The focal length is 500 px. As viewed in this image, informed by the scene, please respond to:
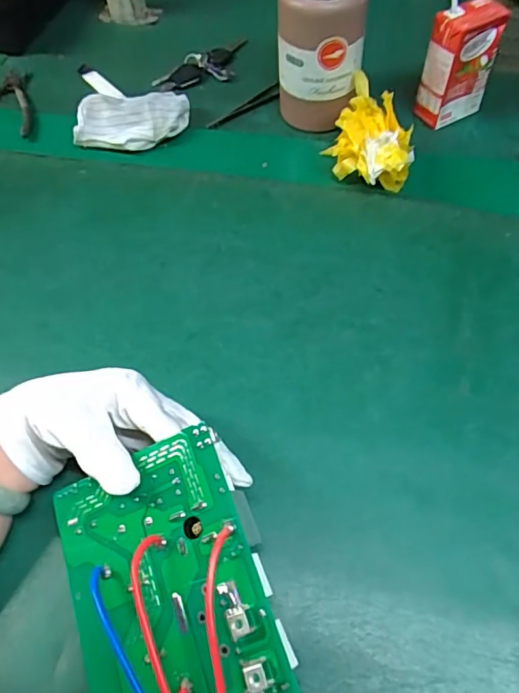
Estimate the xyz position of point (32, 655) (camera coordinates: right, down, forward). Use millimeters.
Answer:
(-146, 198, 320)

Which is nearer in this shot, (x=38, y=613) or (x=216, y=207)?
(x=38, y=613)

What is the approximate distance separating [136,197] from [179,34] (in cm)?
36.6

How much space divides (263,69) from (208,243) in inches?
11.57

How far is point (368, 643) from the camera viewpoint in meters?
0.314

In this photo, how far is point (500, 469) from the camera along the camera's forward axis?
0.365m

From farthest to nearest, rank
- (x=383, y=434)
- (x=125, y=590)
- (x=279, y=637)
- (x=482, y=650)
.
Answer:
(x=383, y=434), (x=482, y=650), (x=125, y=590), (x=279, y=637)

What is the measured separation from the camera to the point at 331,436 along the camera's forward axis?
0.381 m

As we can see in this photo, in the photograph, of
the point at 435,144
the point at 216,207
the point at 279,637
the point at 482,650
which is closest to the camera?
the point at 279,637

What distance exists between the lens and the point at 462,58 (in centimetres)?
51.5

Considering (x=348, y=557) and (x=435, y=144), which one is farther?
(x=435, y=144)

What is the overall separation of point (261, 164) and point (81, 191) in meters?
0.199

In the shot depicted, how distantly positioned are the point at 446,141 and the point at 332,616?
1.685ft

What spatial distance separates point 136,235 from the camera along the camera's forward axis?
0.502m

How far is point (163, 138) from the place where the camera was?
562 millimetres

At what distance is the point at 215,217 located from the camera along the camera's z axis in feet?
1.663

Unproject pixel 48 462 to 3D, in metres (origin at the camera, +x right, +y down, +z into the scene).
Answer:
(-0.148, 0.081, 0.349)

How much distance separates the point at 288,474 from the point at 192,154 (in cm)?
37.8

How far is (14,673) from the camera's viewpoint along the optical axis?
0.315m

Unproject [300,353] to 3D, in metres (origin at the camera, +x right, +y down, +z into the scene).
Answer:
(0.035, 0.006, 0.426)

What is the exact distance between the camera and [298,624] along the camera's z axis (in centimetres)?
32.0

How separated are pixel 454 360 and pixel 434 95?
31.3cm

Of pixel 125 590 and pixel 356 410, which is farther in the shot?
pixel 356 410
